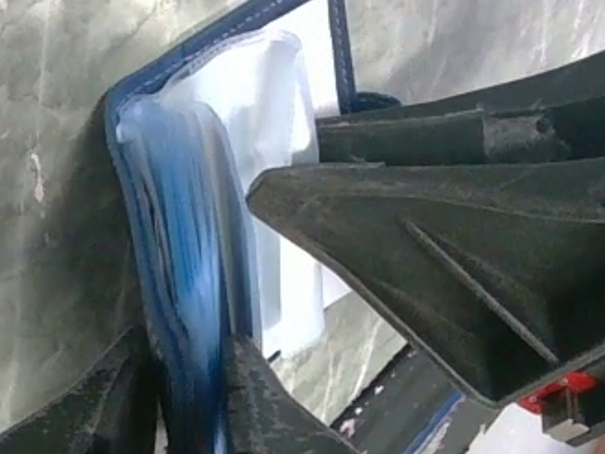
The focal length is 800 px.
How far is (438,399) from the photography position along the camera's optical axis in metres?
0.38

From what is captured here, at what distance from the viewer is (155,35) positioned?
0.560ft

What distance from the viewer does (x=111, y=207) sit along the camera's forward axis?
17.6 cm

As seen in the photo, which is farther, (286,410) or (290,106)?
(290,106)

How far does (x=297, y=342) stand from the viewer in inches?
9.02

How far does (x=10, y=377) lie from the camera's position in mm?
166

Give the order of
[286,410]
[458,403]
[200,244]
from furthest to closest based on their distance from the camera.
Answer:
[458,403] → [200,244] → [286,410]

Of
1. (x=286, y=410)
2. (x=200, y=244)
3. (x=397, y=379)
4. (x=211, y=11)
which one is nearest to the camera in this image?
(x=286, y=410)

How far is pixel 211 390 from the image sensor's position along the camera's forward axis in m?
0.13

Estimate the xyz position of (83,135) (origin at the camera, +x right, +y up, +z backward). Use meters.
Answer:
(-0.046, 0.019, -0.163)

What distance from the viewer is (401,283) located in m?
0.20

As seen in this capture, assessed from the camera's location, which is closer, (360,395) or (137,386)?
(137,386)

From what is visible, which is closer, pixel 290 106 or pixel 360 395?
pixel 290 106

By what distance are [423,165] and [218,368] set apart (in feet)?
0.29

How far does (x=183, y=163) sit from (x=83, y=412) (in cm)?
5.5

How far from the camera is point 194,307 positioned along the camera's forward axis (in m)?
0.13

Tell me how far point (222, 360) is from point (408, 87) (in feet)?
0.54

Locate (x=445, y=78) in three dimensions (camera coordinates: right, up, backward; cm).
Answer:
(5.0, 5.2, -29.0)

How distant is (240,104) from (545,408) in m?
0.11

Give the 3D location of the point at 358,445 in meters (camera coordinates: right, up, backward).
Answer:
(0.022, -0.090, -0.328)

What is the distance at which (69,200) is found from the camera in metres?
0.17

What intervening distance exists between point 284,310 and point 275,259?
0.02 m

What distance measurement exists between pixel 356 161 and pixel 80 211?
2.77 inches
